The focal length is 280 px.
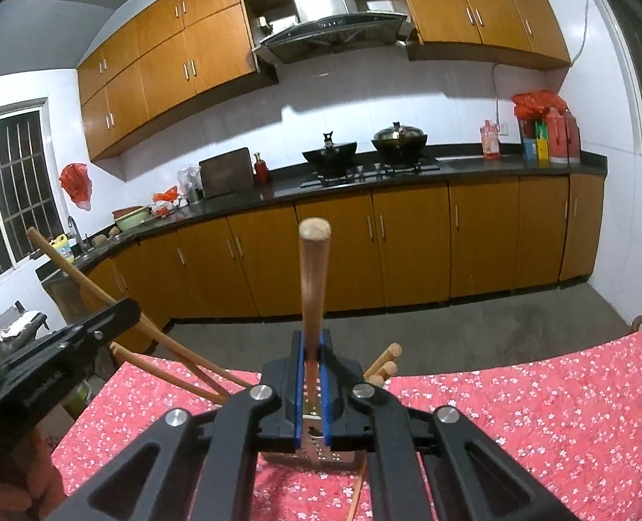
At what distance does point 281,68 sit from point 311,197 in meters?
1.034

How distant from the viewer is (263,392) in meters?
0.075

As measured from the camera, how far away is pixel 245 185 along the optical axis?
5.960ft

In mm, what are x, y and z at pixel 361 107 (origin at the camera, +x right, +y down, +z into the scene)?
(263, -975, 1545)

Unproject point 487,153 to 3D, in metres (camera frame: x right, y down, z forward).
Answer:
(1.079, -0.697, 1.435)

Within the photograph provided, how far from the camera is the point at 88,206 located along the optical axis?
157.8 cm

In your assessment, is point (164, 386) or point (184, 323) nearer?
point (164, 386)

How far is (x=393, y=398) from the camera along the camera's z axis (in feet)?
0.241

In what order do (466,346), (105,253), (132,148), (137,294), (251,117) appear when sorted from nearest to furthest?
(466,346)
(105,253)
(137,294)
(251,117)
(132,148)

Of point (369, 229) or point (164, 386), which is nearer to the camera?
point (164, 386)

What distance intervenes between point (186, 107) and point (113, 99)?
0.686 m

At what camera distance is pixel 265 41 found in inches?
42.04

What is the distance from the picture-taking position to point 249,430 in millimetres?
60

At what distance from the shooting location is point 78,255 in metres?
1.416

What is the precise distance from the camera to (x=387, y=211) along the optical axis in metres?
1.257

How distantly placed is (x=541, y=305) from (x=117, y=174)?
3365mm

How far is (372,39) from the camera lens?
48.29 inches

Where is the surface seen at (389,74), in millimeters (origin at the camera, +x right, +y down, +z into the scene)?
(446, -1196, 1420)

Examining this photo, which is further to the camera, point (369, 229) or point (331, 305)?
point (331, 305)

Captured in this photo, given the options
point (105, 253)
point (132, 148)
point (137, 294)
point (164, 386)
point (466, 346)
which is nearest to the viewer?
point (164, 386)

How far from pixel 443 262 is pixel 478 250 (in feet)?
0.676

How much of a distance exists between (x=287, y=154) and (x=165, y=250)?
40.02 inches

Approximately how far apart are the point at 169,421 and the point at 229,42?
174.0 cm
